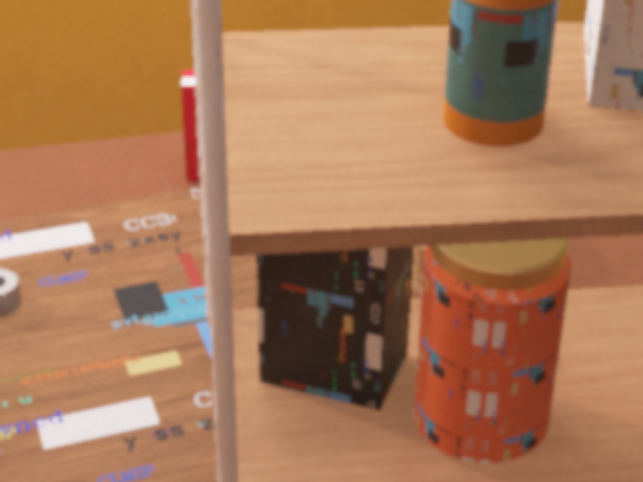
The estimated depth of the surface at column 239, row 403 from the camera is 34.6 inches.
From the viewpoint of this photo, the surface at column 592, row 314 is 37.6 inches away.
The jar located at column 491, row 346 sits 30.5 inches from the camera.
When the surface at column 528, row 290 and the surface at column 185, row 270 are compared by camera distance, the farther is the surface at column 185, row 270.
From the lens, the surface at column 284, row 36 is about 32.8 inches away.
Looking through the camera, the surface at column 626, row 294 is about 38.4 inches away.
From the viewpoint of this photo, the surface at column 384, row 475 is 32.5 inches away.
